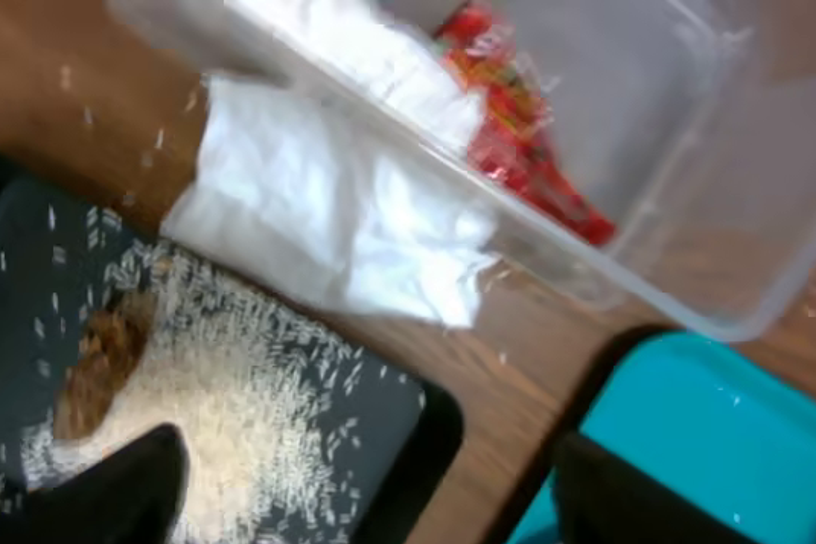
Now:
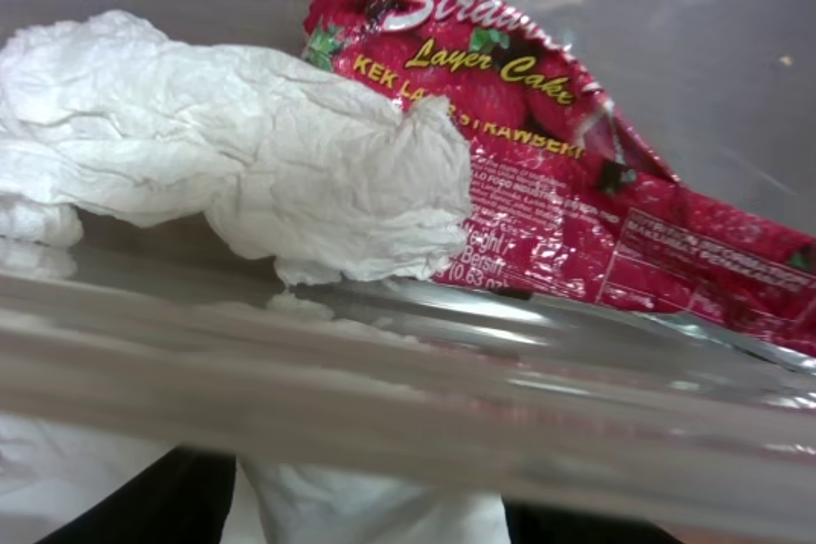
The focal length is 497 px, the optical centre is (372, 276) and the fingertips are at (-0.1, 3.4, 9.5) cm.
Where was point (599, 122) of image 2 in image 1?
[537, 130]
